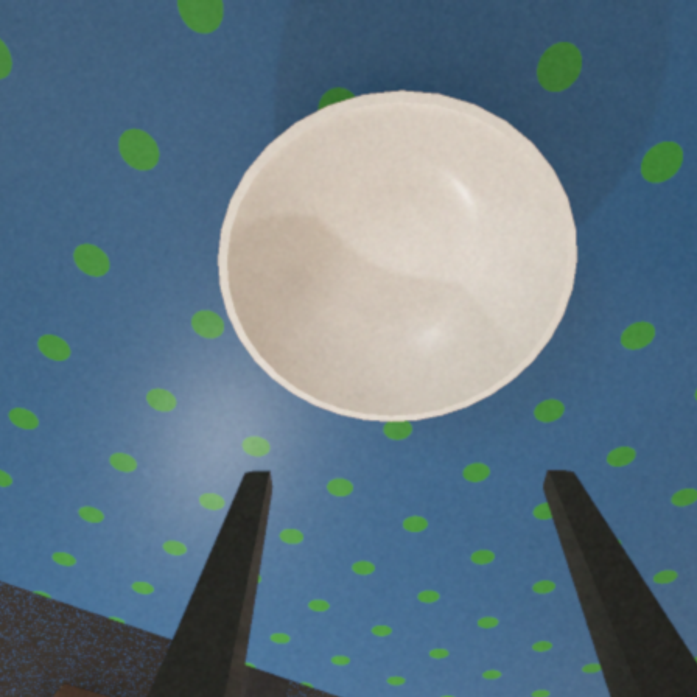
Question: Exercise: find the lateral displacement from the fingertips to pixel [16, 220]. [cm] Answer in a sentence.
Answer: My estimate is 16.0 cm left.

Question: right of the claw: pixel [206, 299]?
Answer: No.

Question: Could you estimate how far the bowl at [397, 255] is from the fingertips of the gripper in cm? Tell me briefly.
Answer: Looks like 13.7 cm.

